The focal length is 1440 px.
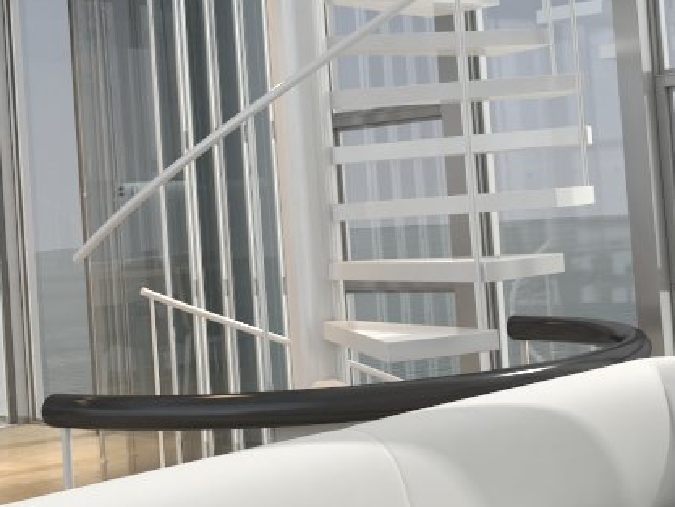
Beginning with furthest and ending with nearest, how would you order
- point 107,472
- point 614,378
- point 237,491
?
1. point 107,472
2. point 614,378
3. point 237,491

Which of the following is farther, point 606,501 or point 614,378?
point 614,378

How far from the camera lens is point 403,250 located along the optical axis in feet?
21.6

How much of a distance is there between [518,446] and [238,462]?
2.53 feet

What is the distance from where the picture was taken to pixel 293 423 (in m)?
3.96

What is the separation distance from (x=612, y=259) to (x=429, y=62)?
1.27 meters

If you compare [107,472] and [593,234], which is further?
[107,472]

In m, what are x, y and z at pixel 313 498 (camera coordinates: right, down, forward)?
(-0.05, 0.48, 2.88)

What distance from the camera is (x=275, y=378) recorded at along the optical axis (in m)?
6.73

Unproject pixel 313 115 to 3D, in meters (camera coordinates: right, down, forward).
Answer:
(-0.08, -0.48, 4.96)

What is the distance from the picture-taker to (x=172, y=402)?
13.2 feet

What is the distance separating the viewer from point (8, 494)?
6558mm

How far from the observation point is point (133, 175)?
6349 mm

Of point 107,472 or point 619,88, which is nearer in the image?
point 619,88

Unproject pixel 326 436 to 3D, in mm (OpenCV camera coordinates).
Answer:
(-24, 386, 3083)

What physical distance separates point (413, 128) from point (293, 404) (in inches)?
108

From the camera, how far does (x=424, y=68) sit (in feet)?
21.0

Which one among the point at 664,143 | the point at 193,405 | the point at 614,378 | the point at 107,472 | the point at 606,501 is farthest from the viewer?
the point at 107,472

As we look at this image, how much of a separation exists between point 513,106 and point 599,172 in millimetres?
511

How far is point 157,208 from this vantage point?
622 centimetres

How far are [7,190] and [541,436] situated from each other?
5.95 meters

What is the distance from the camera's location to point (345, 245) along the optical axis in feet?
22.4

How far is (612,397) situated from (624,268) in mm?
2168
